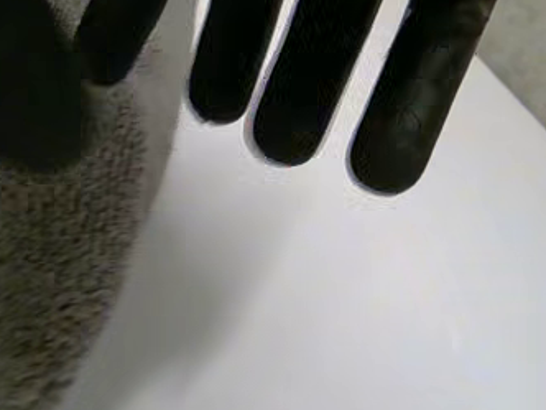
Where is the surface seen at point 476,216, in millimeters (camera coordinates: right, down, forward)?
(117, 6, 400)

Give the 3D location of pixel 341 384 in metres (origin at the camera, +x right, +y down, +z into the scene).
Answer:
(0.023, 0.063, 0.237)

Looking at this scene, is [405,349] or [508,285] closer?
[405,349]

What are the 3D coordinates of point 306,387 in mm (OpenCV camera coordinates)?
(11, 61, 225)

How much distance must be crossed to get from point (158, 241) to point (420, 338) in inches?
5.02

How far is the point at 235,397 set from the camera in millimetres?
201

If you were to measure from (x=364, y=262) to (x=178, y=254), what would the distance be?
102mm

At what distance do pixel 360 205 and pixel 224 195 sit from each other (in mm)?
89

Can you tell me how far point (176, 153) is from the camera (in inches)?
10.00

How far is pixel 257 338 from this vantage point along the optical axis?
22.3 cm

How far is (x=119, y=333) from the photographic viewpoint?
186 millimetres

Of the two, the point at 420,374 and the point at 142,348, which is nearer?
the point at 142,348

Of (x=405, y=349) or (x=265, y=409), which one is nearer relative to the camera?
(x=265, y=409)

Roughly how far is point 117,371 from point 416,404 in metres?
0.129

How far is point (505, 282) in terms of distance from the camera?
37.0 cm

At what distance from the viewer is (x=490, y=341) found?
323mm

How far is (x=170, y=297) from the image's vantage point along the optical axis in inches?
8.13

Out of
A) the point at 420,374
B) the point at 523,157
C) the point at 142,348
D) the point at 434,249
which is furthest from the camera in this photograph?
the point at 523,157

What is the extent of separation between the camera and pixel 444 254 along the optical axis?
0.345 metres

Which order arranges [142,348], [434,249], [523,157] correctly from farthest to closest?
[523,157] → [434,249] → [142,348]

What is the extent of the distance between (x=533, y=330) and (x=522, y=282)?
0.034 metres

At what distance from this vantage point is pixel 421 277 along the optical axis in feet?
1.039

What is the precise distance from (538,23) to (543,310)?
0.300m
